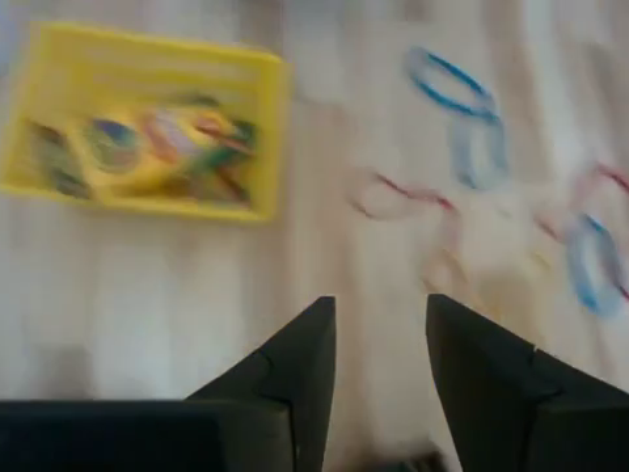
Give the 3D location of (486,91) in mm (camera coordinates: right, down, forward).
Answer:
(148, -124, 353)

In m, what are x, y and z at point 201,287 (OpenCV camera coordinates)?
(-0.075, 0.035, 0.290)

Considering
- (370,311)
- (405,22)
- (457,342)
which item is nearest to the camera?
(457,342)

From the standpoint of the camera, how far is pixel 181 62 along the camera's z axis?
281 mm

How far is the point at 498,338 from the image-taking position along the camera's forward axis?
0.077 metres

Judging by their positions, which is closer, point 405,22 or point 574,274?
point 574,274

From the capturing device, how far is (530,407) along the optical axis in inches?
2.22

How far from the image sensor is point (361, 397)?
0.921ft

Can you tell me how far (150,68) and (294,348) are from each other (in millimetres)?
268

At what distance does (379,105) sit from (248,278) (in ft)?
0.563

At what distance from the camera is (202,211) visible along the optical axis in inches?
9.81

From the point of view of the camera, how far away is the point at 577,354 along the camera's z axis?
0.301m

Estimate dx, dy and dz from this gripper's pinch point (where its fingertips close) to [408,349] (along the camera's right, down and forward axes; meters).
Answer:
(0.047, 0.059, 0.183)

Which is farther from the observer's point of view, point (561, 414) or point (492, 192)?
point (492, 192)

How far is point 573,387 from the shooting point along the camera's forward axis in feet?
0.190

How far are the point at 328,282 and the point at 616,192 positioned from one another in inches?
10.25

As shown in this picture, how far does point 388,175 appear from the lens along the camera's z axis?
0.324 meters

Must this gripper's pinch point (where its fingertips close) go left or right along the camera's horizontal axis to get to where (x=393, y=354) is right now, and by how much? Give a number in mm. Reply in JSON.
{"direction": "right", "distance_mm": 36}

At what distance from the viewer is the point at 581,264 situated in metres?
0.321

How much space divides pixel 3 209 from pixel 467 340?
31.7 cm

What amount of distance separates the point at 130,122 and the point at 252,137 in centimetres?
7.1

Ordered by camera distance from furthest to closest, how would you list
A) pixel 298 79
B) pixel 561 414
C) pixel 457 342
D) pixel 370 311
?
pixel 298 79 > pixel 370 311 > pixel 457 342 > pixel 561 414

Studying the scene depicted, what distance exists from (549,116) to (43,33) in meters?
0.376

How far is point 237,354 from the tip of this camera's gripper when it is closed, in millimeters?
195

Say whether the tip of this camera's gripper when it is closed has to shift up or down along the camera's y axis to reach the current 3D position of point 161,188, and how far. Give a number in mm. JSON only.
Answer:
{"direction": "up", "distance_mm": 49}

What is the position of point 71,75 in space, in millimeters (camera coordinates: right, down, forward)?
(-157, -104, 287)

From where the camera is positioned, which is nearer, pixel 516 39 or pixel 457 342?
pixel 457 342
